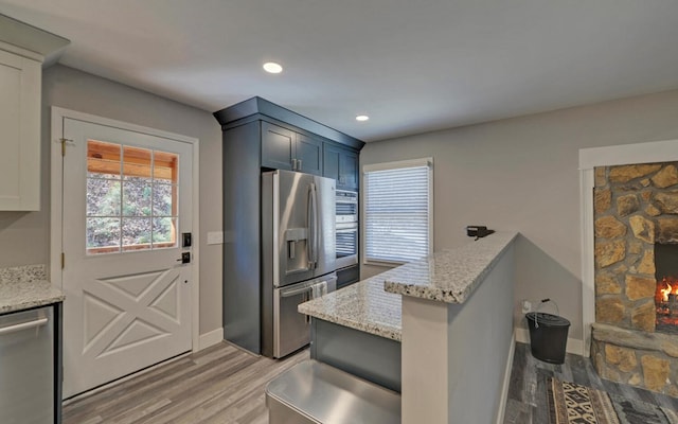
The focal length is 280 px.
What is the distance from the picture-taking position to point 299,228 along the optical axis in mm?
2924

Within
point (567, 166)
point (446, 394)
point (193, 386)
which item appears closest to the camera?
point (446, 394)

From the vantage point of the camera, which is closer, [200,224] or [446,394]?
[446,394]

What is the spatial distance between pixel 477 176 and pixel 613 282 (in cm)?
161

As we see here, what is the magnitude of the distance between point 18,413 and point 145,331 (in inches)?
42.3

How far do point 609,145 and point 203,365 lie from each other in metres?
4.34

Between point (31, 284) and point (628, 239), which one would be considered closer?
point (31, 284)

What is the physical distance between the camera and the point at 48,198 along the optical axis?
202 centimetres

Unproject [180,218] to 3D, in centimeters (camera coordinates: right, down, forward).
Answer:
(-153, 7, 274)

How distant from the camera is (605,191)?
2.74 meters

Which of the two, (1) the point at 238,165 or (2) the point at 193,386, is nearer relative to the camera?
(2) the point at 193,386

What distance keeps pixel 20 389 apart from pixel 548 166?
171 inches

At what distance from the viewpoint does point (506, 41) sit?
5.84 ft

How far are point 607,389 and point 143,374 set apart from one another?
3.86m

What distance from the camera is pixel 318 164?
347 cm

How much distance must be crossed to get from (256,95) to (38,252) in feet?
6.56

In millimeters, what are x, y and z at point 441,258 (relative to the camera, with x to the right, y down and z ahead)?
(473, 213, 1311)

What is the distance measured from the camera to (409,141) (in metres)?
3.85

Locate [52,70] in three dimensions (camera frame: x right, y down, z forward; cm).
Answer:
(-205, -101, 203)

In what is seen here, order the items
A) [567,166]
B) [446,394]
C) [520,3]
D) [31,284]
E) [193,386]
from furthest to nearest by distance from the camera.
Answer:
[567,166], [193,386], [31,284], [520,3], [446,394]

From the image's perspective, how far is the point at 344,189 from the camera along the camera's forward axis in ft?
13.0

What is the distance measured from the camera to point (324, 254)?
128 inches

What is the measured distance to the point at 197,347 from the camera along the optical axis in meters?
2.84
